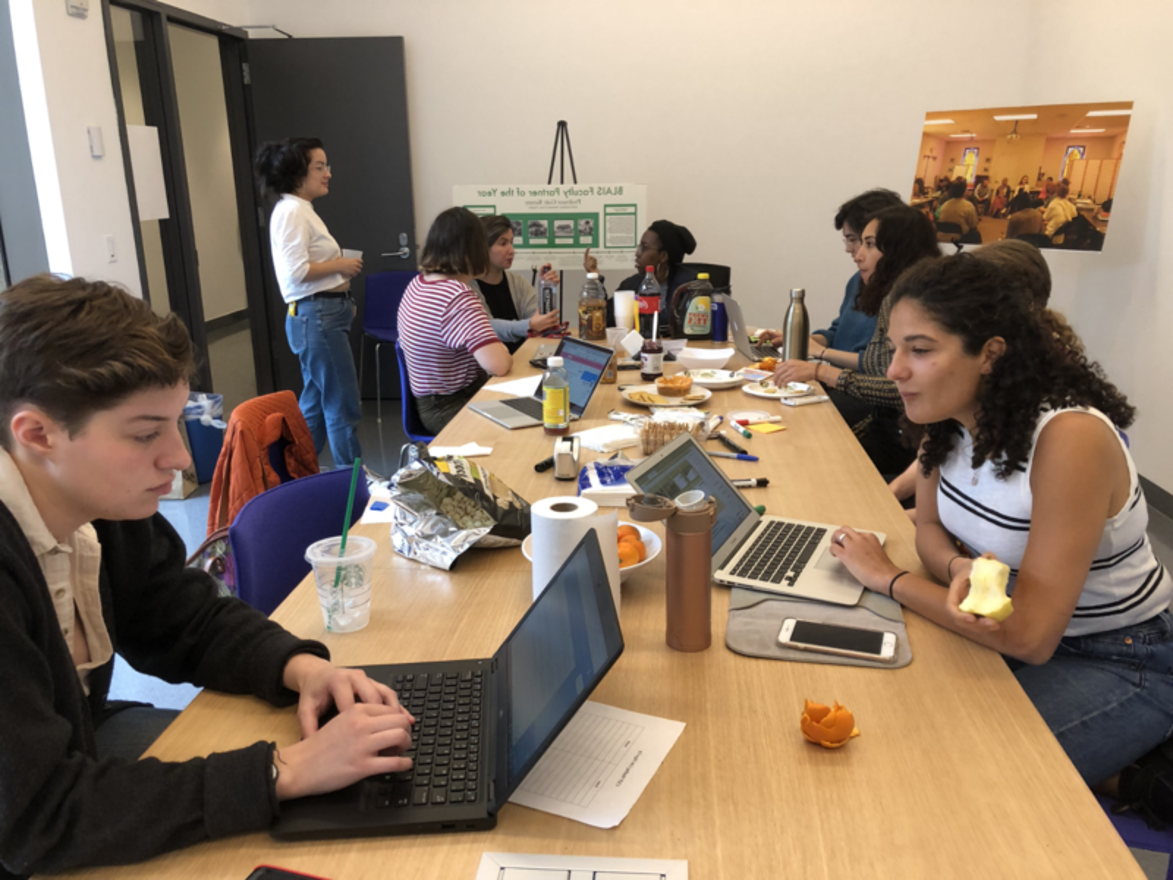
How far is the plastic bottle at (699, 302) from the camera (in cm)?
372.8
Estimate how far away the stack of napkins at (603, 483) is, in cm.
187.5
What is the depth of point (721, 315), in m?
3.750
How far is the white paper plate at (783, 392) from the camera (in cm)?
277.1
